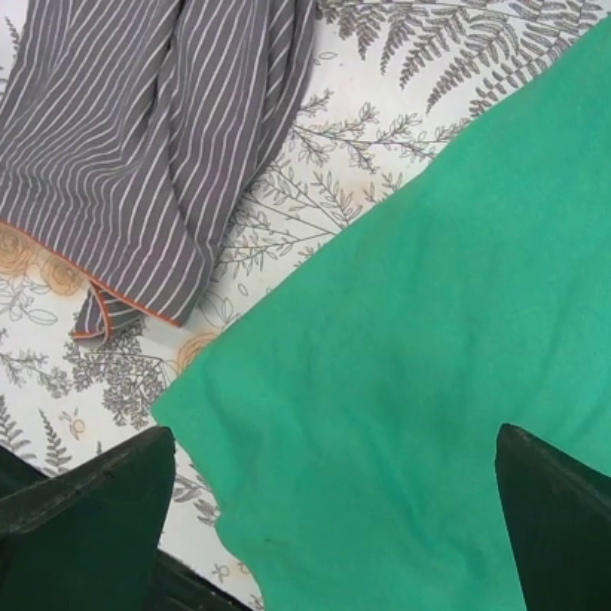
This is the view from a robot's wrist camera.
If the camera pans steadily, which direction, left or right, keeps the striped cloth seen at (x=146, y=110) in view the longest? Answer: Left.
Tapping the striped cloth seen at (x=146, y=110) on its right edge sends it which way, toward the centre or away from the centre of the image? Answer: Away from the centre.
